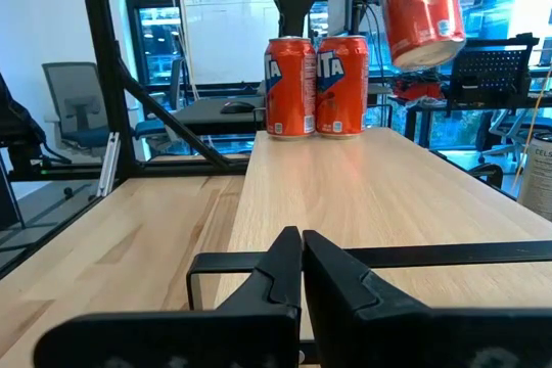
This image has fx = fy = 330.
- Up/down (gripper camera) from the tool axis to the red can near column 425, row 31: Up
- the red can near column 425, row 31 along-axis offset from fingertips: 227 mm
- hand lateral shift for the red can near column 425, row 31: 123 mm to the right
